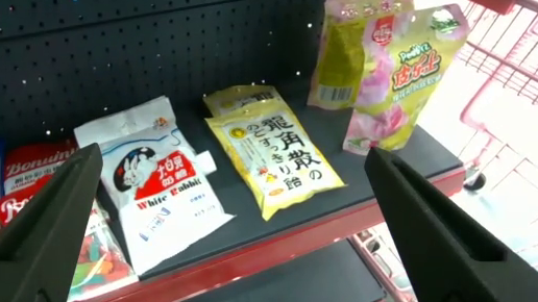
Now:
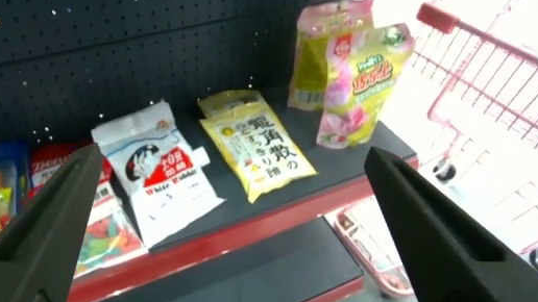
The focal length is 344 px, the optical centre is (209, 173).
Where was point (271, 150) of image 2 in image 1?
[290, 156]
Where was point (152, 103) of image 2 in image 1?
[150, 98]
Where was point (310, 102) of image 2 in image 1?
[334, 100]
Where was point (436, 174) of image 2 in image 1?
[464, 183]
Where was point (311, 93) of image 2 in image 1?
[336, 89]
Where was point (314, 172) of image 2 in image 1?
[341, 184]
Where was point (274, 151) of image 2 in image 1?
[294, 158]
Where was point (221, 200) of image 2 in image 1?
[229, 216]
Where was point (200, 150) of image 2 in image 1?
[205, 155]
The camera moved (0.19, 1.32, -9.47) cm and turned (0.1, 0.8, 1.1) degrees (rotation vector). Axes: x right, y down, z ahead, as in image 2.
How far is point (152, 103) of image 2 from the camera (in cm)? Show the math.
Match in image 1: (150, 98)
Lens distortion: small
Without the rotation = (150, 98) rotated by (-0.1, -0.8, -1.1) degrees = (144, 100)
Shift in x = 144 - 152 = -8 px, too small to triangulate
Estimated depth ~ 65.0 cm
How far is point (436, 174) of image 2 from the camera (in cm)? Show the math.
Match in image 1: (464, 183)
Lens distortion: small
Without the rotation = (464, 183) rotated by (-0.1, -0.8, -1.1) degrees = (457, 179)
Shift in x = 457 - 436 = 21 px
Pixels from centre = 457 - 209 = 248 px
Depth = (focal length * move right - pixels from centre * move ahead) / shift = (344 * 0.19 - 248 * (-9.47)) / 21 = (65.36 - (-2348.56)) / 21 = 2413.92 / 21 = 114.9 cm
